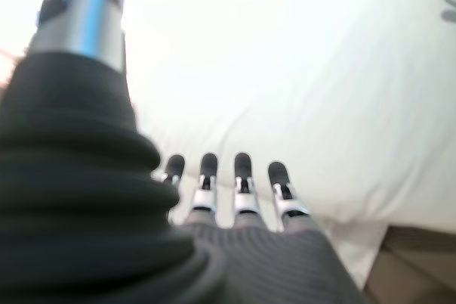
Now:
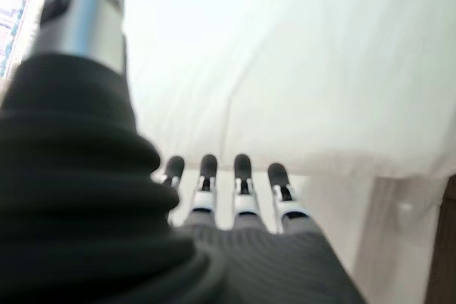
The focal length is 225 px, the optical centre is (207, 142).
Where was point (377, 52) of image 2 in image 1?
[324, 132]
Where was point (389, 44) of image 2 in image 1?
[332, 129]
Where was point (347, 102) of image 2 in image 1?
[301, 160]
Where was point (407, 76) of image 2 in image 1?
[337, 152]
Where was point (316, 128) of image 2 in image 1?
hidden
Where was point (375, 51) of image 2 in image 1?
[323, 131]
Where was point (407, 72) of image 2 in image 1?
[338, 149]
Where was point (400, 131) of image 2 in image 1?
[326, 186]
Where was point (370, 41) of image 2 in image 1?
[322, 124]
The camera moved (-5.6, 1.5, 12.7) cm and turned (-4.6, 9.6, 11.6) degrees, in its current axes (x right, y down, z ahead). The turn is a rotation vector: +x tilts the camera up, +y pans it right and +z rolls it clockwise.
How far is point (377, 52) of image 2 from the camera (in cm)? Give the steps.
In image 1: (324, 132)
Lens distortion: small
With the camera's turn undone = (324, 132) rotated by (4.6, -9.6, -11.6) degrees = (275, 97)
Disparity in x = 275 - 377 = -102 px
Pixels from centre = 275 - 207 = 68 px
Depth = (focal length * move right - pixels from centre * move ahead) / disparity = (225 * (-5.6) - 68 * 12.7) / (-102) = (-1260 - 863.6) / (-102) = -2123.6 / (-102) = 20.8 cm
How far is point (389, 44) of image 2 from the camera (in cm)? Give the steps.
In image 1: (332, 129)
Lens distortion: small
With the camera's turn undone = (332, 129) rotated by (4.6, -9.6, -11.6) degrees = (281, 93)
Disparity in x = 281 - 389 = -108 px
Pixels from centre = 281 - 207 = 74 px
Depth = (focal length * move right - pixels from centre * move ahead) / disparity = (225 * (-5.6) - 74 * 12.7) / (-108) = (-1260 - 939.8) / (-108) = -2199.8 / (-108) = 20.4 cm
